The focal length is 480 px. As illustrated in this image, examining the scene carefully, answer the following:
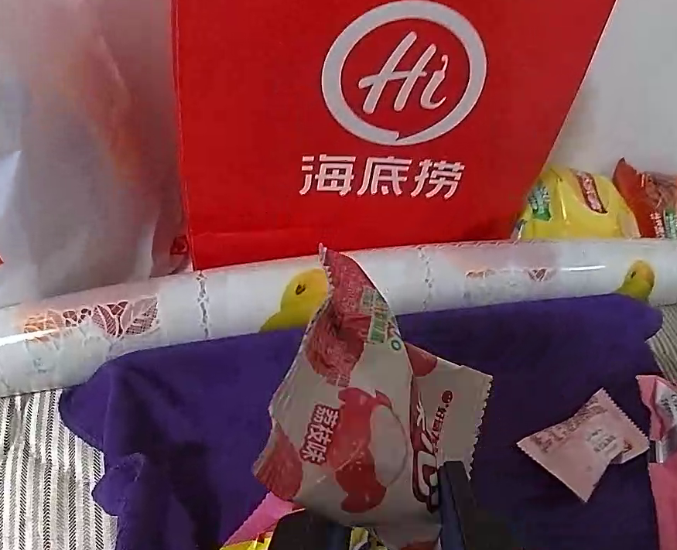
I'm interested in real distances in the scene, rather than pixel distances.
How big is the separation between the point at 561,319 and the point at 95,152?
298 mm

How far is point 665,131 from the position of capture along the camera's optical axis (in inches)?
16.74

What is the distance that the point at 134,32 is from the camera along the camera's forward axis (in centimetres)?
26.1

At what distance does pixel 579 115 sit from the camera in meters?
0.399

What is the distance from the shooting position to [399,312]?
266 mm

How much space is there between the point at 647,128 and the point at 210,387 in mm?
490

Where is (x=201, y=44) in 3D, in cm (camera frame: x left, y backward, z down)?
(6.4, -19.3, -10.6)

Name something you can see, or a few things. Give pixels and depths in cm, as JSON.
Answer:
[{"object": "duck-print roll", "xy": [518, 270], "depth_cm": 28.0}, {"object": "purple cloth", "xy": [200, 390], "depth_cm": 23.4}, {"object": "red paper bag", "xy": [386, 49], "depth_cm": 21.2}, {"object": "red-and-white strawberry packet", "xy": [359, 428], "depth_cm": 8.6}]

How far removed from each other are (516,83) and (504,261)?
109 mm

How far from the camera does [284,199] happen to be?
271 mm

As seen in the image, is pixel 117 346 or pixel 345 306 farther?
pixel 117 346

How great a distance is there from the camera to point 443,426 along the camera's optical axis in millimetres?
131

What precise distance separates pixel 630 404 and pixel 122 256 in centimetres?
33.4

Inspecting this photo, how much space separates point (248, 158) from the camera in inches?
9.68

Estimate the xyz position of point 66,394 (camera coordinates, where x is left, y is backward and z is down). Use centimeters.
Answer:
(15.8, -23.6, 6.1)

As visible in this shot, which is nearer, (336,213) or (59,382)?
(59,382)

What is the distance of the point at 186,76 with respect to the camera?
0.667ft

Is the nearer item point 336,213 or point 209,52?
point 209,52
